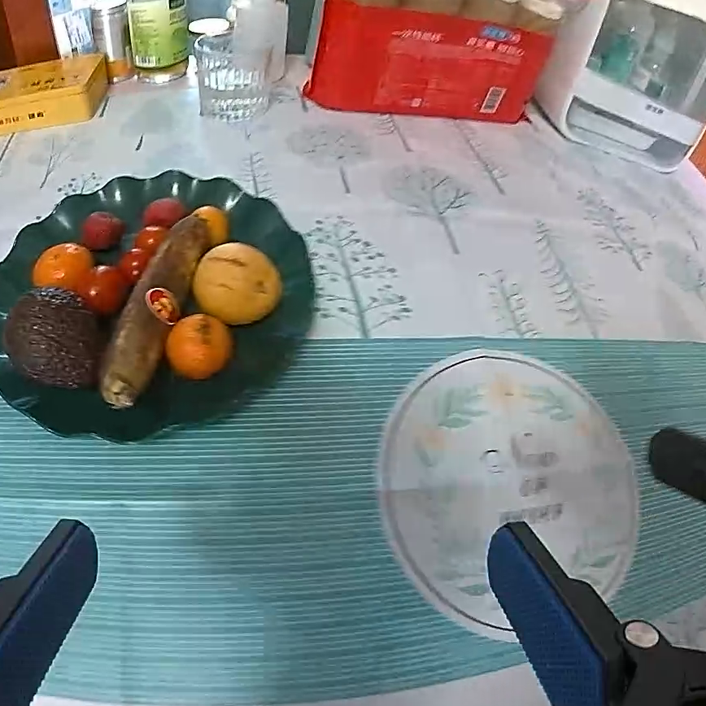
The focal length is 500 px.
Q1. Does the dark green plate at (174,400) need a smaller clear spot on the shelf than the fruit at (237,283) before the robot sets it down?
A1. no

Q2. If the dark green plate at (174,400) were shoved to the right across the picture, would it head toward the middle or the edge?
A2. the middle

Q3. If a label said the dark green plate at (174,400) is longer than the fruit at (237,283), would the label be inaccurate?
A3. no

Q4. Which way should the wrist camera pan, left or right, to bring the fruit at (237,283) to the middle of the image?
A4. left

